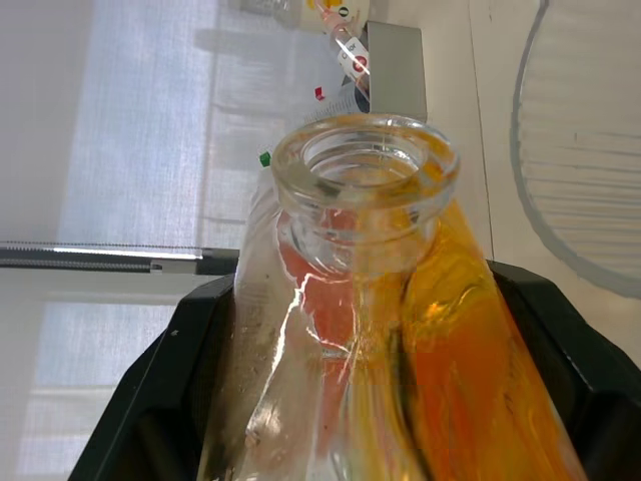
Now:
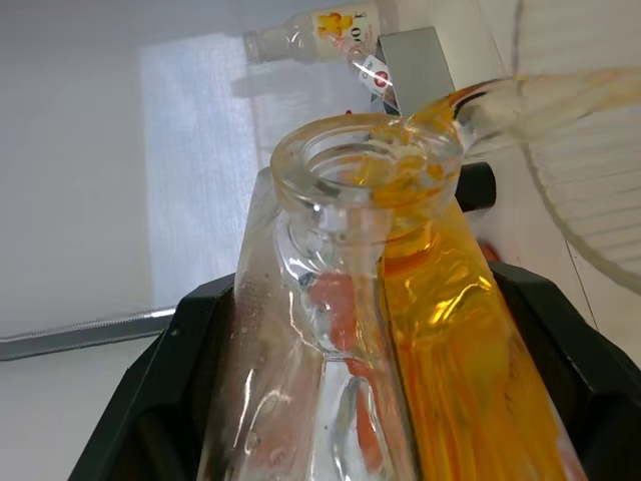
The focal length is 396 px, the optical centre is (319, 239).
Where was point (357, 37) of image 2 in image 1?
[344, 17]
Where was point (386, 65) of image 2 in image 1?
[367, 52]
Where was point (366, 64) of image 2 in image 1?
[348, 45]
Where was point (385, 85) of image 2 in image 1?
[361, 71]
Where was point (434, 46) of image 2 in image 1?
[416, 48]
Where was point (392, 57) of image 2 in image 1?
[374, 47]
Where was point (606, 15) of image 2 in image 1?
[581, 60]
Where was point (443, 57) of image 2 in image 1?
[422, 61]
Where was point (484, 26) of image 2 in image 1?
[469, 41]
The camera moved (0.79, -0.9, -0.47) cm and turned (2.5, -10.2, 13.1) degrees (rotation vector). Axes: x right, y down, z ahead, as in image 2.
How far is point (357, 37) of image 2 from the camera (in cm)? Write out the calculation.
Same point in image 1: (344, 17)
Lens distortion: small
Corrected for the turn = (344, 17) rotated by (-2.5, 10.2, -13.1) degrees = (365, 28)
Parallax in y = 28 − 37 = -9 px, too small to triangulate
Depth ≈ 46.9 cm
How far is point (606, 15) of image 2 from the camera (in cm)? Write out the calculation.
Same point in image 1: (581, 60)
Lens distortion: too large to triangulate
Depth ≈ 16.7 cm
